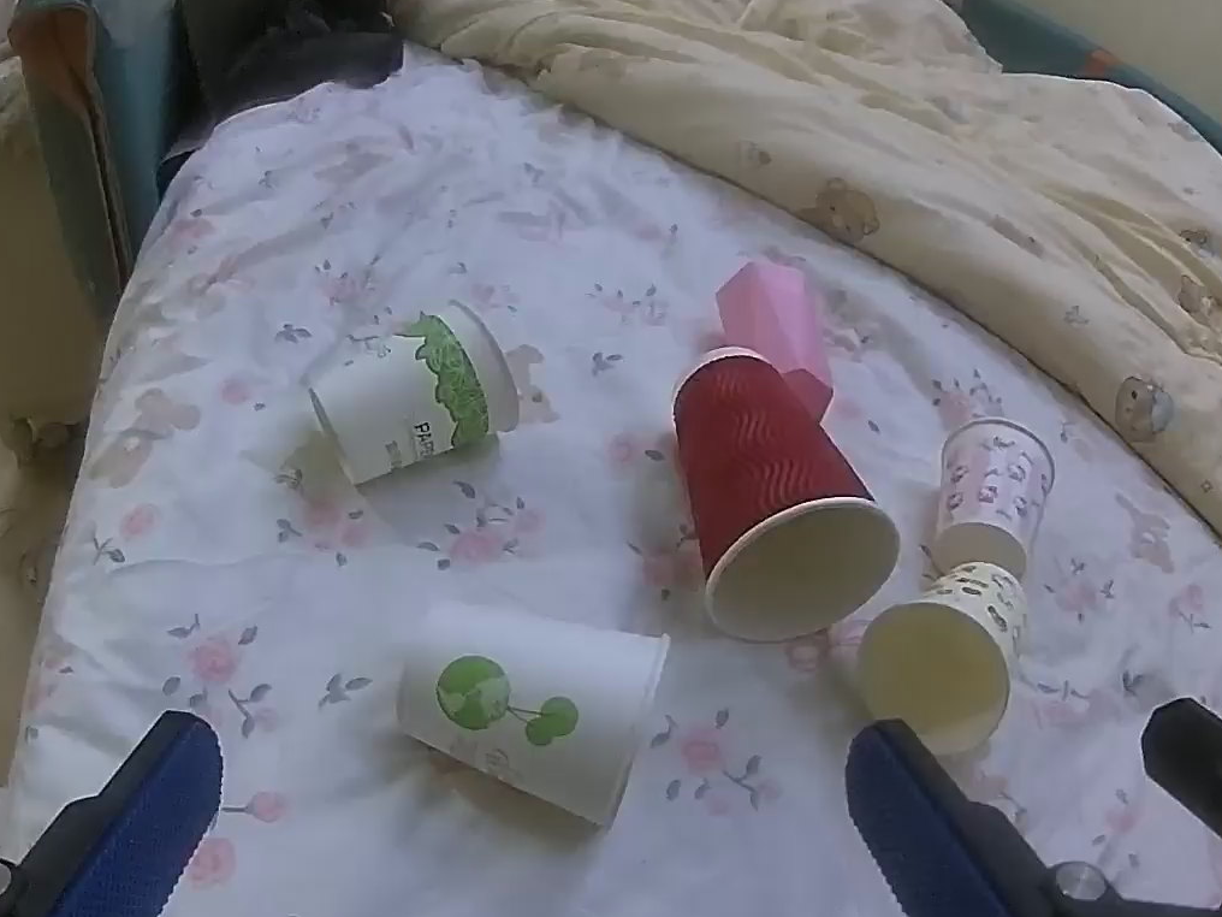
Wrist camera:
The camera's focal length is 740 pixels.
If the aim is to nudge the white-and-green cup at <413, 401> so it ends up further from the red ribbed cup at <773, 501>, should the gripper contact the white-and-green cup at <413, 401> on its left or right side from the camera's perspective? right
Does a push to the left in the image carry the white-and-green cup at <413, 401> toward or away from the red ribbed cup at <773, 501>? away from
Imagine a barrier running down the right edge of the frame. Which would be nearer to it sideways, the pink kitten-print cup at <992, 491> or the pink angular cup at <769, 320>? the pink kitten-print cup
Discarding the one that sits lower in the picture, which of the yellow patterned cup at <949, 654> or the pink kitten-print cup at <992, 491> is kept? the pink kitten-print cup
